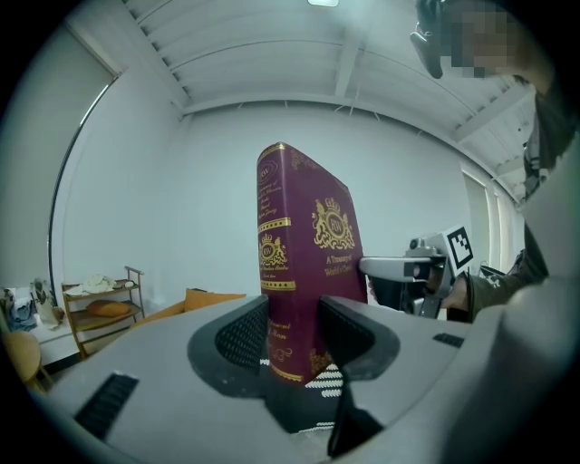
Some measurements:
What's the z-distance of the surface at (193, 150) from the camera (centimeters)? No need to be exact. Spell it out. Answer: one hundred nineteen centimetres
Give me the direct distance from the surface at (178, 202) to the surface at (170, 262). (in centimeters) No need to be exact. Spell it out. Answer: sixty-one centimetres
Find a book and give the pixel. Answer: (304, 264)
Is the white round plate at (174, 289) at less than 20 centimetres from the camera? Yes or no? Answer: not in this picture
